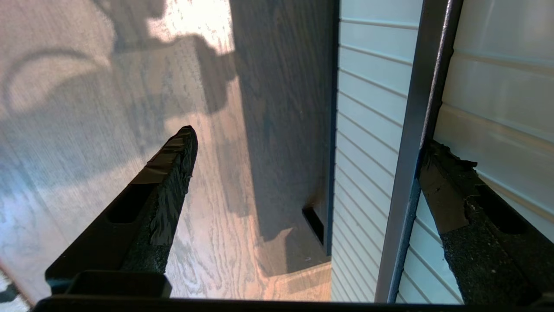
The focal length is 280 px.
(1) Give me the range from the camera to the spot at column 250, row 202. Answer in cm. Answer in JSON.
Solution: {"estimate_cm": 45}
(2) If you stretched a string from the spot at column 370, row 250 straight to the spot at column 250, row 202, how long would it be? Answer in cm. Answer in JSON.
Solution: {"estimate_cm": 23}
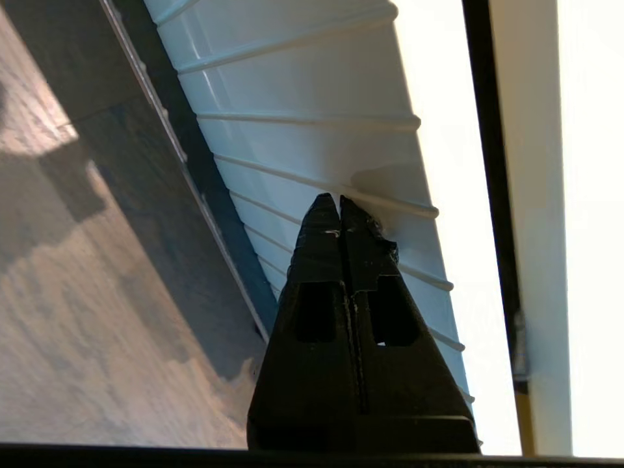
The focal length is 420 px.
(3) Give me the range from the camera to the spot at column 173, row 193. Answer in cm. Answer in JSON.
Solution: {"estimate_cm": 48}
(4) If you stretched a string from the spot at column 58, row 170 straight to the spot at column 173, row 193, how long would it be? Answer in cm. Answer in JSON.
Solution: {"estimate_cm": 12}
